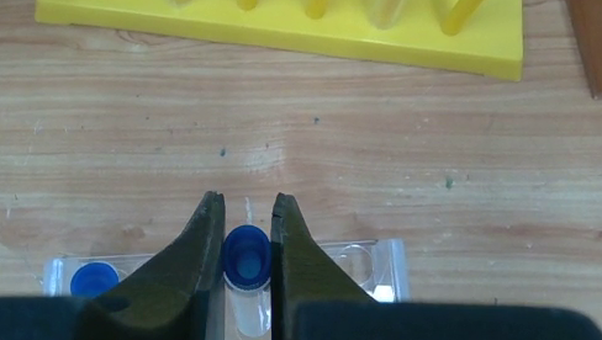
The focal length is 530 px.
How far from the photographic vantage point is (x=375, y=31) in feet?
0.801

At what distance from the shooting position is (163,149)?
0.239m

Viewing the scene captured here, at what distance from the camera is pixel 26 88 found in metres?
0.240

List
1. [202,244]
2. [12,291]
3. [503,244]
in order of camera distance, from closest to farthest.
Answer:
[202,244], [12,291], [503,244]

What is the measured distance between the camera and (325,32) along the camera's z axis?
0.796 ft

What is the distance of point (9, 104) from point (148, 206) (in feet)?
0.272

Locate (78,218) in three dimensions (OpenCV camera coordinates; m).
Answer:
(-0.098, 0.021, 0.229)

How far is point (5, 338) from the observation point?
32mm

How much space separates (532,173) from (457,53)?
0.213 feet

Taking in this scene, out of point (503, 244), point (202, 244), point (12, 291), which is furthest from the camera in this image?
point (503, 244)

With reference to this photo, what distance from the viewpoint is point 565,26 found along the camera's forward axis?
268 mm

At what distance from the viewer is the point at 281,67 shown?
252 mm

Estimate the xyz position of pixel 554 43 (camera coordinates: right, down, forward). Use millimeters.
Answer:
(126, -63, 265)

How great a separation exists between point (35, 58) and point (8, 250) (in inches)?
3.56

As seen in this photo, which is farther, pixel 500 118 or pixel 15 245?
pixel 500 118

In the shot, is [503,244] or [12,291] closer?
[12,291]

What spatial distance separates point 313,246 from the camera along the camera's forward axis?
106 millimetres

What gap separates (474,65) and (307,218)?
4.23 inches

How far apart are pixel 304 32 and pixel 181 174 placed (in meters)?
0.086

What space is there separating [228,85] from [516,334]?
225 mm

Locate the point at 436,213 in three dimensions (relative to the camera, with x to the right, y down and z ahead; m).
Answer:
(0.060, 0.019, 0.241)

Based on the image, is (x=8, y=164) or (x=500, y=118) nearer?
(x=8, y=164)

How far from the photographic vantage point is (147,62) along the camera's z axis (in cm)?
24.8
